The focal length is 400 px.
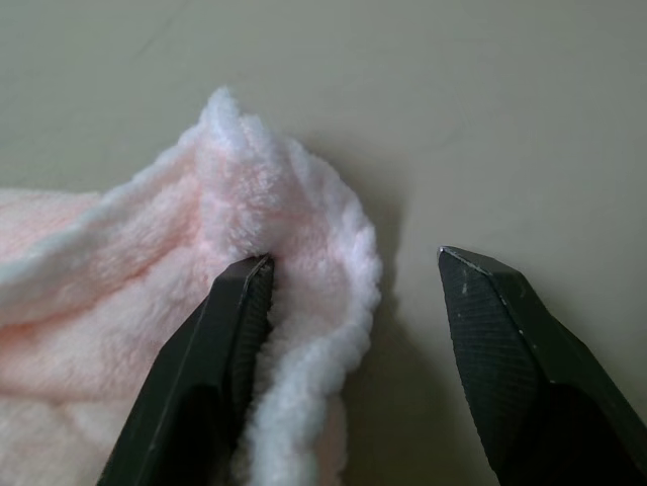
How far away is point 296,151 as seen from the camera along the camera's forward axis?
0.094 m

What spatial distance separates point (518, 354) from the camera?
6.5 centimetres

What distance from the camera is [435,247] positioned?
0.102 meters

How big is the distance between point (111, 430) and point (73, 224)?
0.045 meters

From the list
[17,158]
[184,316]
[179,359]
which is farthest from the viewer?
[17,158]

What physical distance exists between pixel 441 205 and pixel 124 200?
0.260 feet

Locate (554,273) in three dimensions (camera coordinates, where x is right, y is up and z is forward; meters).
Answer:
(0.057, -0.008, 0.097)

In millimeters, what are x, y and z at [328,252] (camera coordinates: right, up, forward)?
(2, -3, 102)

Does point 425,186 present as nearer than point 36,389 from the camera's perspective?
No

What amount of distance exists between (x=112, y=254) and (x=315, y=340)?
4.9cm

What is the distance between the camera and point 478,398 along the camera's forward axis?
0.077 m

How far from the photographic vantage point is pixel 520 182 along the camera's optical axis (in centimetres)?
10.8

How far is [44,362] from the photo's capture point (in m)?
0.079

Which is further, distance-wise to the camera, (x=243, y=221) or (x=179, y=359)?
(x=243, y=221)

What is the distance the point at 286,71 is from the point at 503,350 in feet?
0.375

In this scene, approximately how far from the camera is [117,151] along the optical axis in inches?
4.87

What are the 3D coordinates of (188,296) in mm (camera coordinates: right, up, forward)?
(-30, -13, 90)

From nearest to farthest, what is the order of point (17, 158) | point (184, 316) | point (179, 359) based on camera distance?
1. point (179, 359)
2. point (184, 316)
3. point (17, 158)

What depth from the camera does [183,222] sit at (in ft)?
0.312

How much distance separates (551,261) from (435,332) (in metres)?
0.034

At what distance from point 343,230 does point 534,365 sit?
2.16 inches

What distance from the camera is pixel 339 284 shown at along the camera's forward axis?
99mm
